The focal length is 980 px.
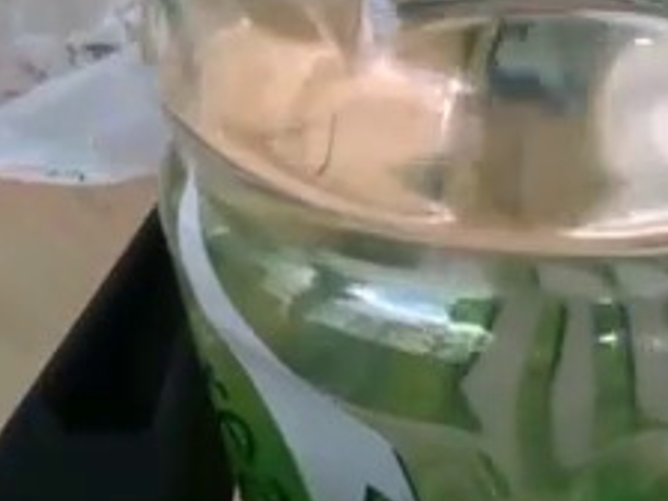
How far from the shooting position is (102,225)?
412 millimetres

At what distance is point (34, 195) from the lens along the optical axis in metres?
0.426

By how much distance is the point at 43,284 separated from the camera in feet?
1.238

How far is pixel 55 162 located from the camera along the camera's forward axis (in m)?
0.408
